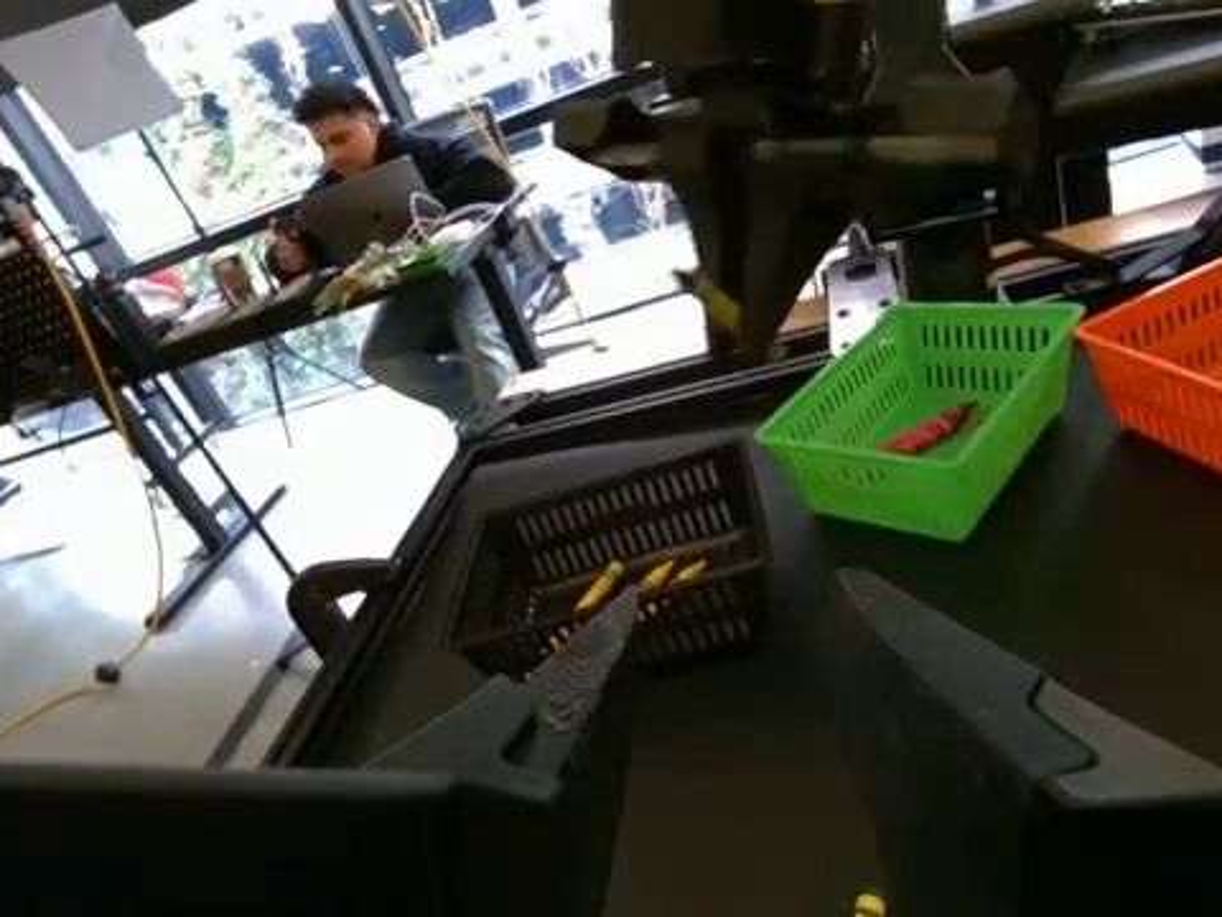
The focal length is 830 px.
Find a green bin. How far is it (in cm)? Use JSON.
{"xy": [915, 416], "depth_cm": 48.4}
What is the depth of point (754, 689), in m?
0.35
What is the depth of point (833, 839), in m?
0.28
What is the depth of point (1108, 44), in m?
0.76
